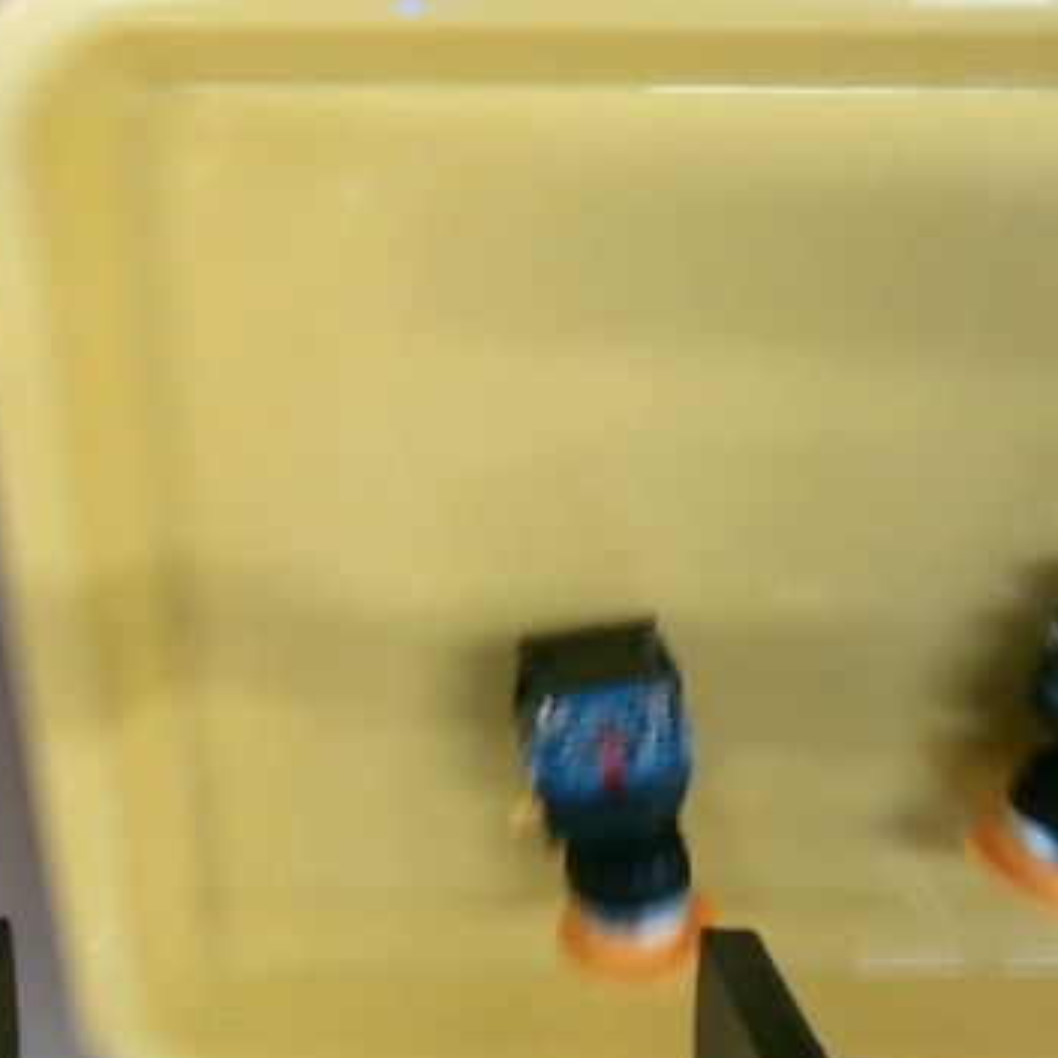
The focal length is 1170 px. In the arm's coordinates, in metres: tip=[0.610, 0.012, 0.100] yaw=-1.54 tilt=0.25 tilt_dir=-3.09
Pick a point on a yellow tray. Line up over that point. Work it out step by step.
Yellow tray: pixel (440, 299)
Where the gripper would land: (387, 624)
Error right in the picture ≈ 0.013 m
Error up in the picture ≈ 0.074 m
Picture right, in the arm's axes = (cos(yaw), sin(yaw)) = (cos(-1.54), sin(-1.54)) = (0.031, -1.000)
Picture up, in the arm's axes = (-sin(yaw), cos(yaw)) = (1.000, 0.031)
Move = error right × picture right + error up × picture up = 0.013 × (0.031, -1.000) + 0.074 × (1.000, 0.031) = (0.074, -0.011) m
Target = tip + move = (0.610, 0.012) + (0.074, -0.011) = (0.684, 0.001) m
Distance to move = √(0.074² + (-0.011)²) = 0.075 m
Lined up before moving (within 0.02 m)? 0.075 ≥ 0.02, so no
